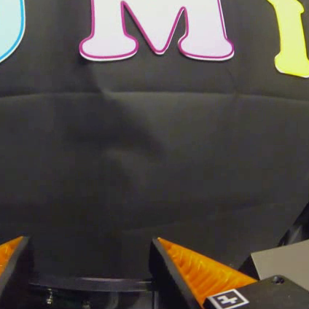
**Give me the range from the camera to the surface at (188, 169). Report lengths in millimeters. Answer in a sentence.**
In camera coordinates, the surface at (188, 169) has a depth of 582mm.

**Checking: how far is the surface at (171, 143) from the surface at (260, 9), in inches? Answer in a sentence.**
The 3D distance between the surface at (171, 143) and the surface at (260, 9) comes to 18.9in.

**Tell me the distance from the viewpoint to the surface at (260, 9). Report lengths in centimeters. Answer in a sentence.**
The camera sees the surface at (260, 9) at a depth of 47.0cm.

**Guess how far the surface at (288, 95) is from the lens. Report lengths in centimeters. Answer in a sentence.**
The z-distance from the camera to the surface at (288, 95) is 57.8cm.

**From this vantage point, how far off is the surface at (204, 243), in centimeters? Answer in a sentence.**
The range from the camera to the surface at (204, 243) is 69.8cm.

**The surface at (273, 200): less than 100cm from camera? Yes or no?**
Yes

